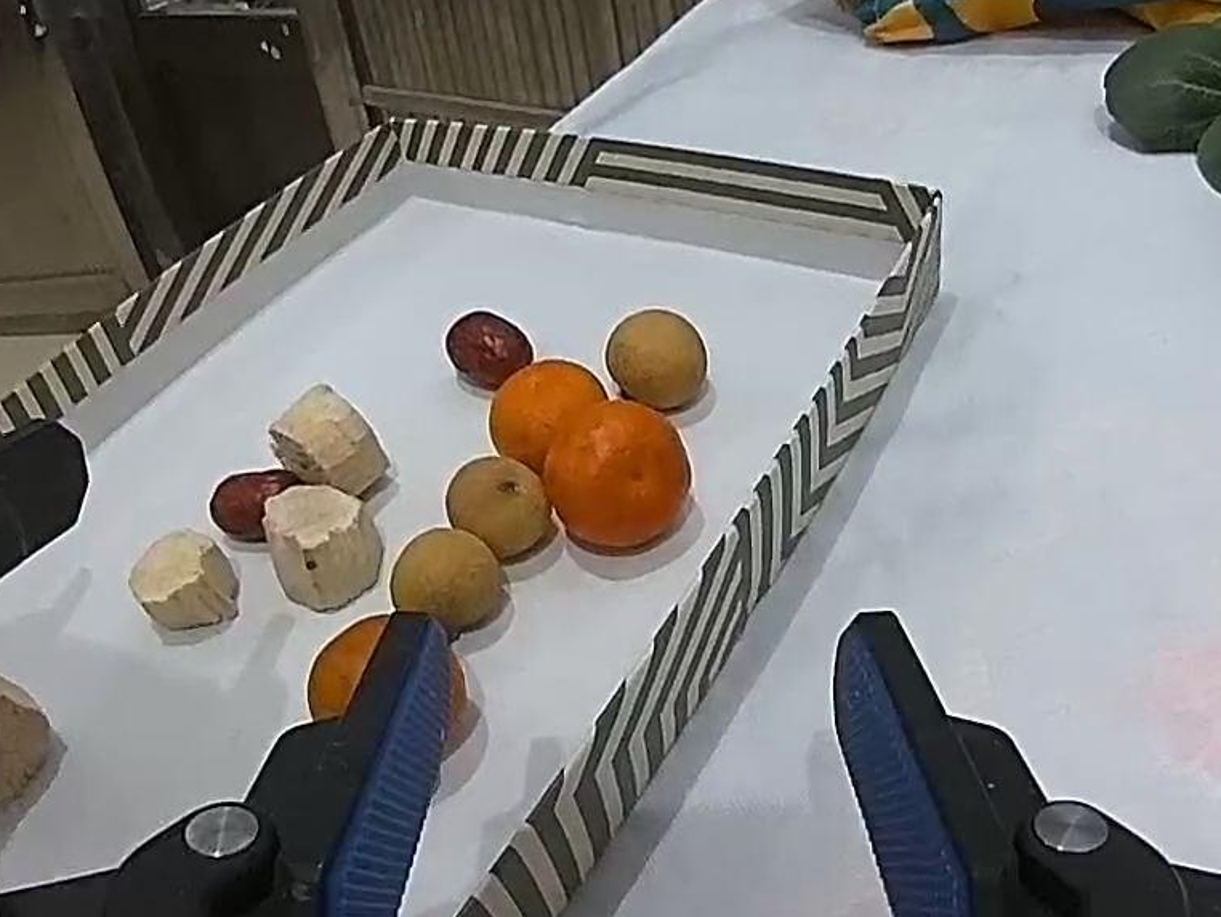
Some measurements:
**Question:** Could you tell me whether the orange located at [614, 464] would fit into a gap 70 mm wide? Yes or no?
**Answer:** yes

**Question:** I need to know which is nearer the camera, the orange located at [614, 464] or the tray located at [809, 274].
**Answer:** The orange, I think.

